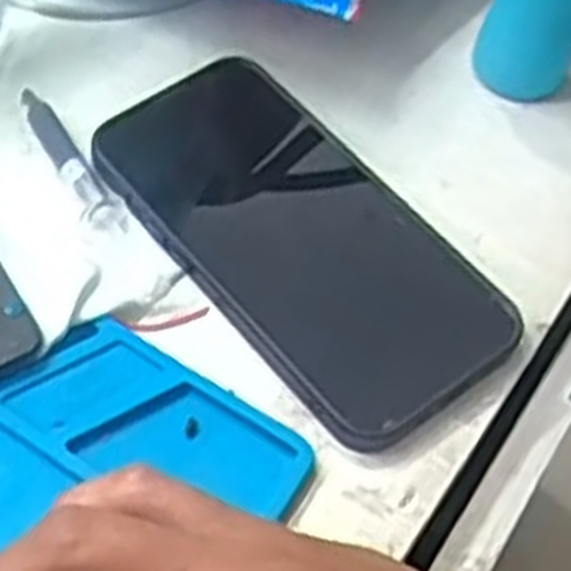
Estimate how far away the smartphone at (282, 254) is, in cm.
40.0
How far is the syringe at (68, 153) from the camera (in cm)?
42.2
